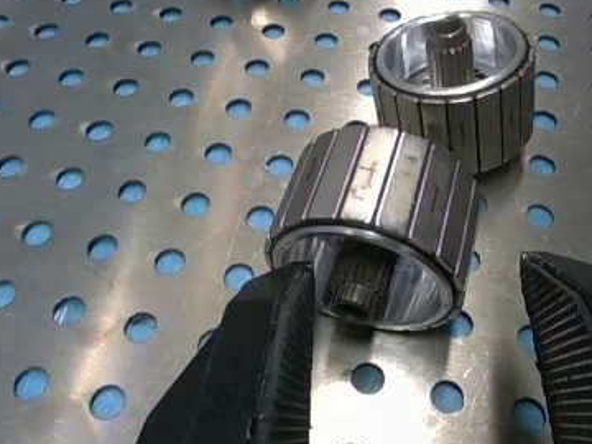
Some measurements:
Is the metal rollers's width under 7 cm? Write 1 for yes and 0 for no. 1
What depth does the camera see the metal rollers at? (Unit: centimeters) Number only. 10.3
